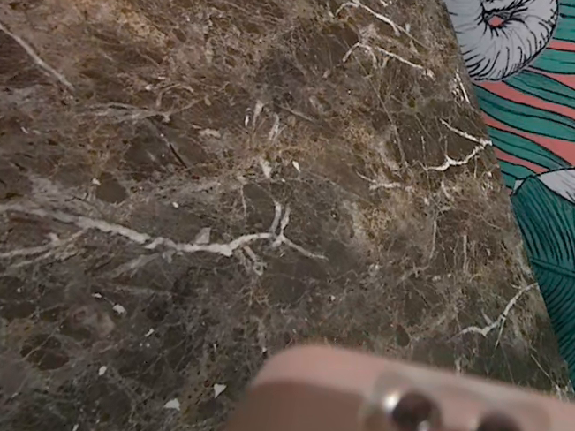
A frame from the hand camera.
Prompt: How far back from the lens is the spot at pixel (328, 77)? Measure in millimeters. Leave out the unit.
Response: 526

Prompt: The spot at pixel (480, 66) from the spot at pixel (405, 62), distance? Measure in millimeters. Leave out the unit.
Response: 230

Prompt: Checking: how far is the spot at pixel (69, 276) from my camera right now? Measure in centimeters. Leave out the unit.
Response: 33.6

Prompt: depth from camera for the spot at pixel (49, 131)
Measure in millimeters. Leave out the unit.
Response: 351

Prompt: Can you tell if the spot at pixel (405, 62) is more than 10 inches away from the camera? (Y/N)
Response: Y.

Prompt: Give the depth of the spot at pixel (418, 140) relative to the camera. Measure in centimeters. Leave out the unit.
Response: 59.5

